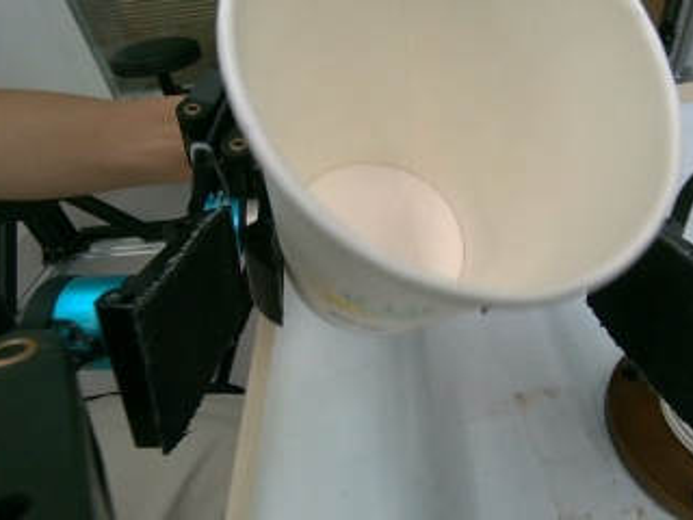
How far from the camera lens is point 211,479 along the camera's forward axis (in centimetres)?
38.1

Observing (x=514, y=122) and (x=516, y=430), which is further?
(x=516, y=430)

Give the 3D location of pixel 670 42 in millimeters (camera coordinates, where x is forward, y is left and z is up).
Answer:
(2073, -1507, 1015)

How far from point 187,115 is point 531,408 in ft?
0.687

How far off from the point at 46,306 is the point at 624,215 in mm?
92

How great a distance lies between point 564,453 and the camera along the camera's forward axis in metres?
0.217

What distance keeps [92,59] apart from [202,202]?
239.6 cm

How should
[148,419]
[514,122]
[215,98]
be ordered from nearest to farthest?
[148,419], [514,122], [215,98]

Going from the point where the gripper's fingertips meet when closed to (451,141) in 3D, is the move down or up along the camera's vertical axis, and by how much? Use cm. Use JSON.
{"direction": "up", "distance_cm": 3.5}

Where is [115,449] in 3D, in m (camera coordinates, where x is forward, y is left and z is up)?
(0.400, 0.189, -0.156)

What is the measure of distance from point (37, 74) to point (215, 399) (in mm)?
2246

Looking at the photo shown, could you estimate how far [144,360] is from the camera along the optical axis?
0.070 meters

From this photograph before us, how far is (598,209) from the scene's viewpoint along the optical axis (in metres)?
0.074

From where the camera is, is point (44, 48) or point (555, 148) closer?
point (555, 148)

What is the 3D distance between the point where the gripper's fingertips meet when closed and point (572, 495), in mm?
159

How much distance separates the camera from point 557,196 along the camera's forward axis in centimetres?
8.8

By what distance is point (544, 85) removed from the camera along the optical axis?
87mm

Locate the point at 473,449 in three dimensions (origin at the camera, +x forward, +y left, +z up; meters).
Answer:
(0.228, -0.063, -0.093)

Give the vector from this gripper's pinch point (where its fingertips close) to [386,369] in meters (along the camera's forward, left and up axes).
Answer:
(0.162, -0.007, -0.057)

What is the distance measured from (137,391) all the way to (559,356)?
0.242m

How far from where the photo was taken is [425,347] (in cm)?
28.0

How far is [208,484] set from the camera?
0.381 m

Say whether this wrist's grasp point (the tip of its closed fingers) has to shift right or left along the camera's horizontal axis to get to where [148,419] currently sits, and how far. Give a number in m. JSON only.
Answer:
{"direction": "left", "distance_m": 0.046}

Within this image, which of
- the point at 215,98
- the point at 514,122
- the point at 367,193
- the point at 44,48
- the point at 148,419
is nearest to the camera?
the point at 148,419

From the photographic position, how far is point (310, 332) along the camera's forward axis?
306 millimetres

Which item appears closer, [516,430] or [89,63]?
[516,430]
